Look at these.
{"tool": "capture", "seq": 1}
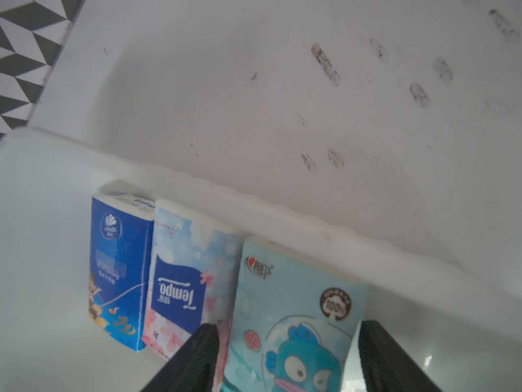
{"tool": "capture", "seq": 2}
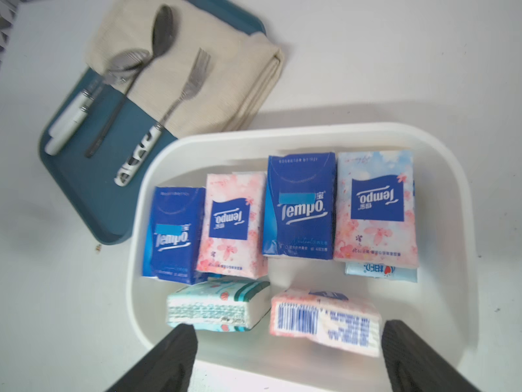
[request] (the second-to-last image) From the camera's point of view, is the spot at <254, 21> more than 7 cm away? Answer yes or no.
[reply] Yes
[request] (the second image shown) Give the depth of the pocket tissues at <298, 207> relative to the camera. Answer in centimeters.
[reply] Around 15.9 cm
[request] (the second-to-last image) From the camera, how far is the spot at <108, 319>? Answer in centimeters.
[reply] Around 12.3 cm
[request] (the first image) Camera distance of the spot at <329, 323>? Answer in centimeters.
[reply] Around 7.0 cm
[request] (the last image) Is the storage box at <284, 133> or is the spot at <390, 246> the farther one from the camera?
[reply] The storage box at <284, 133>
